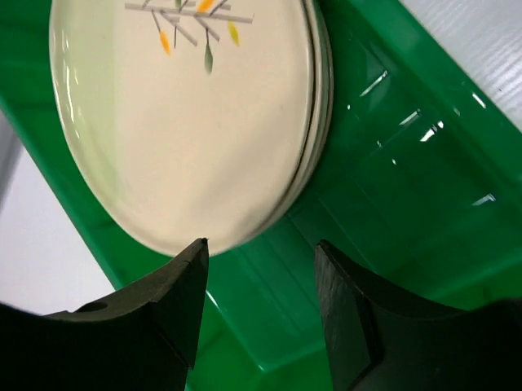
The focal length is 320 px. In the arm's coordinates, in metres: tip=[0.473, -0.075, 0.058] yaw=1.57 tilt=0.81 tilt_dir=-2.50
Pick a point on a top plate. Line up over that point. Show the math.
Top plate: pixel (183, 97)
Spot straight below the gripper: (317, 212)
Gap right in the image: about -0.066 m
Gap up in the image: about 0.070 m
Image right, in the arm's axes = (cos(yaw), sin(yaw)) = (cos(1.57), sin(1.57)) = (0.001, 1.000)
Image up, in the arm's axes = (-sin(yaw), cos(yaw)) = (-1.000, 0.001)
Move = gap right * image right + gap up * image up = -0.066 * (0.001, 1.000) + 0.070 * (-1.000, 0.001) = (-0.070, -0.066) m
Goal = tip + move = (0.473, -0.075) + (-0.070, -0.066) = (0.403, -0.141) m
Distance to move = sqrt((-0.070)^2 + (-0.066)^2) = 0.096 m
Lined up already (within 0.02 m)? 0.096 >= 0.02, so no
